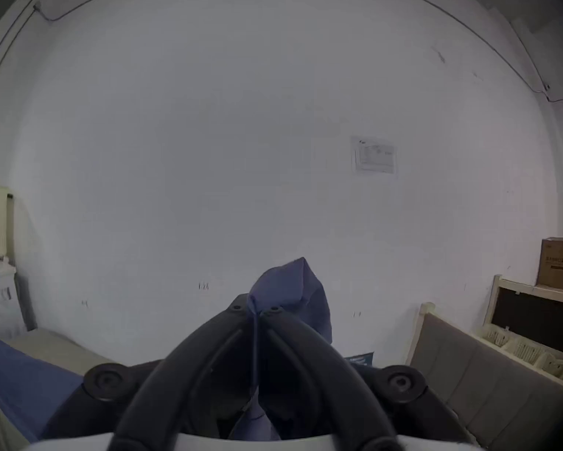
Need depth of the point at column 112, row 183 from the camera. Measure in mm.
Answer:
Approx. 669 mm.
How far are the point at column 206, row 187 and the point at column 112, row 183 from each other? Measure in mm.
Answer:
Approx. 436 mm.
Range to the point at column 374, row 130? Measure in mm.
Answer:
Approx. 779 mm.
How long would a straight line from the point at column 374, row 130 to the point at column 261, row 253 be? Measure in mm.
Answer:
Approx. 686 mm.
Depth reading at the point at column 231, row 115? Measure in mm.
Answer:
Approx. 715 mm.
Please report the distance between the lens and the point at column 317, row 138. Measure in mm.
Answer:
Approx. 754 mm.
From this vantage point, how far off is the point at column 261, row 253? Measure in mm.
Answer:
Approx. 744 mm.
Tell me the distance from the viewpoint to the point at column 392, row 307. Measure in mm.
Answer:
Approx. 811 mm.
